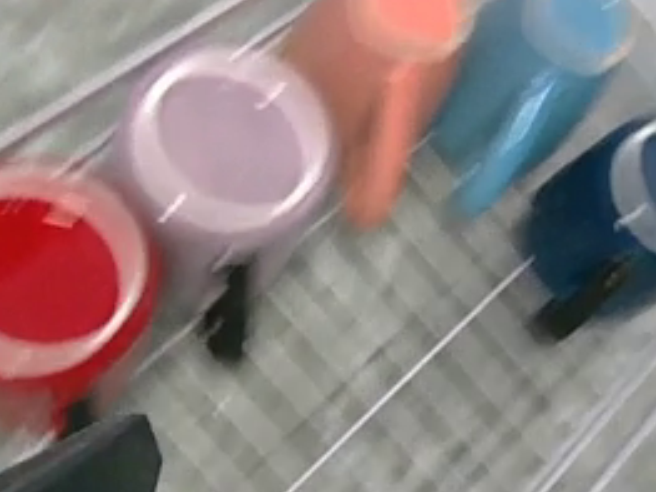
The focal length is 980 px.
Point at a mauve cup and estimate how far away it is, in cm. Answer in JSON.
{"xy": [225, 153], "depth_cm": 37.6}
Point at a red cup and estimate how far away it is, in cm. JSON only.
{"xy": [31, 278], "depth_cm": 33.5}
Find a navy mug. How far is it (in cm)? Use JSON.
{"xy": [652, 208], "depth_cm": 45.6}
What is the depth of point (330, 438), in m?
0.499
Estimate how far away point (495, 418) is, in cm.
54.1
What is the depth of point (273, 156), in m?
0.383
